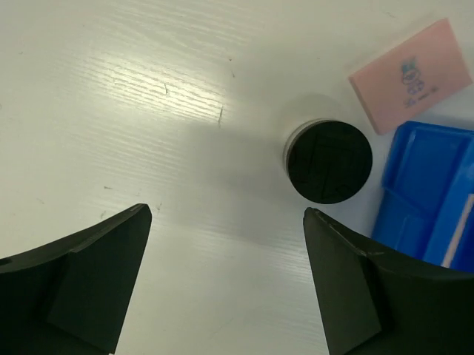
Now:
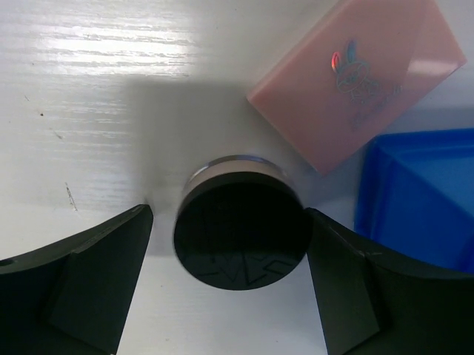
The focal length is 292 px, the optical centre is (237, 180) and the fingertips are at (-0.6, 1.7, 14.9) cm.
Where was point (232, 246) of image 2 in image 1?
[322, 164]
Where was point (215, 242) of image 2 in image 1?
[313, 158]
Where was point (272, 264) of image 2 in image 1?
[342, 187]
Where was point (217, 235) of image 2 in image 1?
[316, 153]
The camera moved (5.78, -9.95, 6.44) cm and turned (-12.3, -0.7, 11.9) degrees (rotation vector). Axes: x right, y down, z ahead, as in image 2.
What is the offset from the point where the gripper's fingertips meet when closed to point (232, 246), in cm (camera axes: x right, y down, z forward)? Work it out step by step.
In image 1: (322, 164)
Lens distortion: small
Corrected for the turn = (322, 164) rotated by (12.3, 0.7, -11.9) degrees = (318, 81)
Shift in y = 81 - 246 = -165 px
Pixels from centre = 81 - 180 = -99 px
Depth = (focal length · move down - pixels from centre · move ahead) / shift = (292 · (-9.95) - (-99) · 6.44) / (-165) = (-2905.4 - (-637.56)) / (-165) = -2267.84 / (-165) = 13.7 cm
Right of the camera = (x - centre x) · depth / focal length = (232 - 237) · 13.7 / 292 = -0.2 cm
Down from the camera = (y - centre y) · depth / focal length = (246 - 180) · 13.7 / 292 = 3.1 cm
From the fingertips = (right, down, depth) - fingertips = (-0.2, 3.1, 13.7) - (-0.6, 1.7, 14.9) = (0.4, 1.4, -1.2) cm
Is that point where the fingertips would close? yes
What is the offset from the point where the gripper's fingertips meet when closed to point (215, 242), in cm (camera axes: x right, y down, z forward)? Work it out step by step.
In image 1: (313, 158)
Lens distortion: small
Corrected for the turn = (313, 158) rotated by (12.3, 0.7, -11.9) degrees = (307, 76)
Shift in y = 76 - 242 = -166 px
Pixels from centre = 76 - 180 = -104 px
Depth = (focal length · move down - pixels from centre · move ahead) / shift = (292 · (-9.95) - (-104) · 6.44) / (-166) = (-2905.4 - (-669.76)) / (-166) = -2235.64 / (-166) = 13.5 cm
Right of the camera = (x - centre x) · depth / focal length = (215 - 237) · 13.5 / 292 = -1.0 cm
Down from the camera = (y - centre y) · depth / focal length = (242 - 180) · 13.5 / 292 = 2.9 cm
From the fingertips = (right, down, depth) - fingertips = (-1.0, 2.9, 13.5) - (-0.6, 1.7, 14.9) = (-0.4, 1.2, -1.4) cm
Is that point where the fingertips would close? yes
